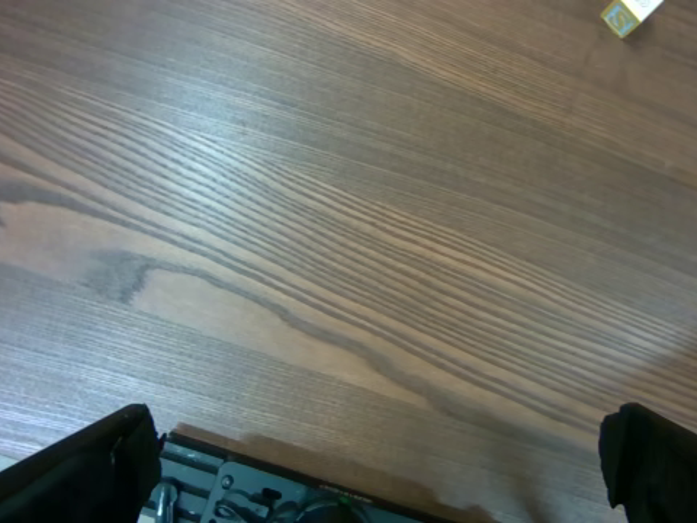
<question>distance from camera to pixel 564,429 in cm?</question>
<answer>39.9cm.</answer>
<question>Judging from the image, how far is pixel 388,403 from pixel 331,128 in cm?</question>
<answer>23.9cm.</answer>
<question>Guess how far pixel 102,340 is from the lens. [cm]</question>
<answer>40.3cm.</answer>
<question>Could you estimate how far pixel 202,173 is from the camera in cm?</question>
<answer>40.5cm.</answer>
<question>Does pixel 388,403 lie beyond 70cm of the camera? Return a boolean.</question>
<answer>False</answer>
